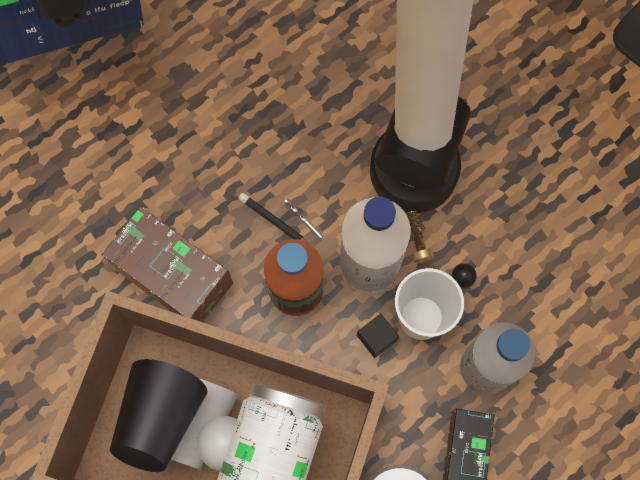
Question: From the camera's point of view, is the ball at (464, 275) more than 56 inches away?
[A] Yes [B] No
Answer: B

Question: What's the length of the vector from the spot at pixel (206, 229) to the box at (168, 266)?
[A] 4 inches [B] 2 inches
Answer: A

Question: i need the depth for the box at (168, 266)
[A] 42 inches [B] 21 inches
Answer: A

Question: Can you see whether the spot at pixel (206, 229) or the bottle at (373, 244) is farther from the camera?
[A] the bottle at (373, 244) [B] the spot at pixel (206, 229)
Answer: B

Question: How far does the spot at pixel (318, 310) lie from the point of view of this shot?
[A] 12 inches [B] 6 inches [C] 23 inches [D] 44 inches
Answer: D

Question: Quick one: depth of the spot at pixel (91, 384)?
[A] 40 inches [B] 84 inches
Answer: A

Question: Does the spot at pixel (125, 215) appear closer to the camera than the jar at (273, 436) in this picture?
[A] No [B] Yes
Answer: A

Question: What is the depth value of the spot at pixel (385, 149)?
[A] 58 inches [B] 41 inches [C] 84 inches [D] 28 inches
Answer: B

